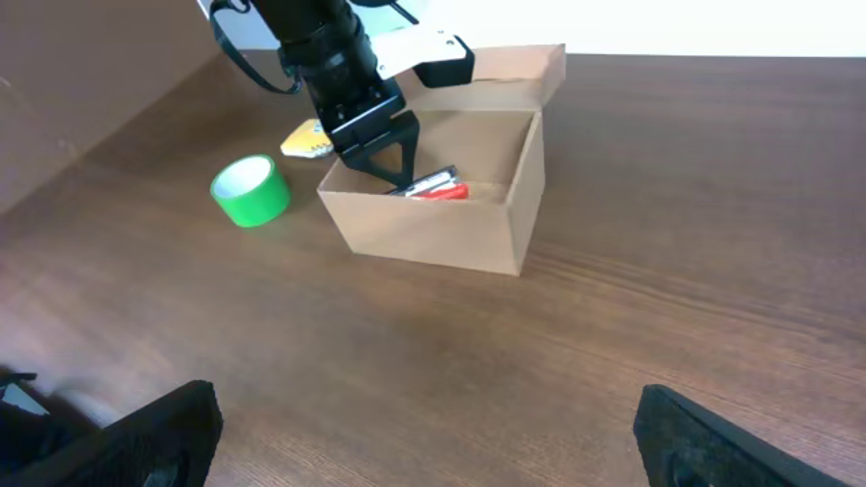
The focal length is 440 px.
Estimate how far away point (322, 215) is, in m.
0.563
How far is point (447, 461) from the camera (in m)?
0.335
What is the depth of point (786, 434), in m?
0.295
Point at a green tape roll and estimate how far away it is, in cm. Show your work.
Position in the image: (251, 194)
Endpoints: (224, 208), (279, 174)
Apparent span = sqrt((279 - 224)^2 + (208 - 174)^2) = 65 px
Actual span ≈ 8.1 cm
Distance = focal length * actual span / apparent span = 440 * 8.1 / 65 = 54.8 cm
